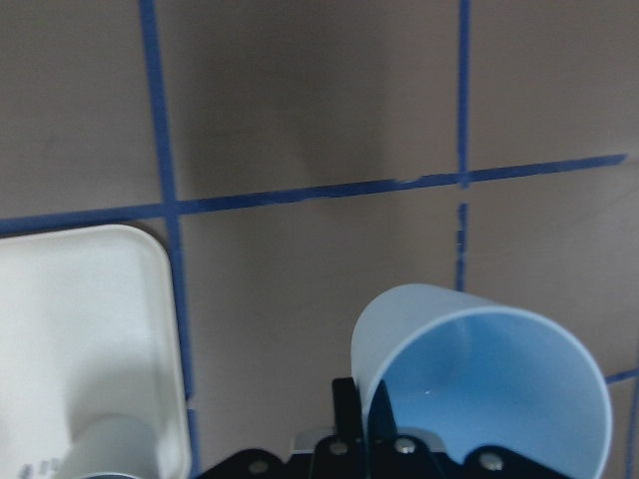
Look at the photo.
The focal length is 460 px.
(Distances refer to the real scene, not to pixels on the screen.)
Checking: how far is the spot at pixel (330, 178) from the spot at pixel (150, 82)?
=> 14.4 centimeters.
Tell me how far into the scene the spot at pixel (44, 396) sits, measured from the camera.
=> 32.1 centimeters.
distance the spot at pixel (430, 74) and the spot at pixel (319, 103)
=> 9.7 centimeters.
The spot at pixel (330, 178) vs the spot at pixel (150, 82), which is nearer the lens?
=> The spot at pixel (150, 82).
